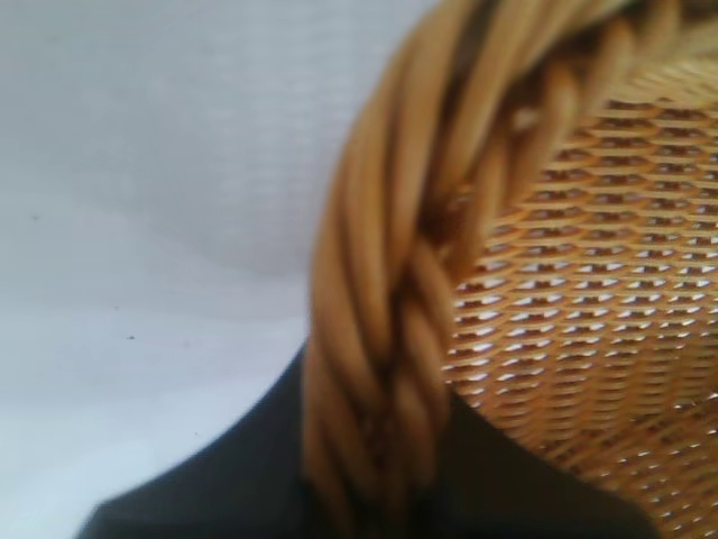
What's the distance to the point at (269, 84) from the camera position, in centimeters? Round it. around 19 cm
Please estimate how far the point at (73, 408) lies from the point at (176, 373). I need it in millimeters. around 37 mm
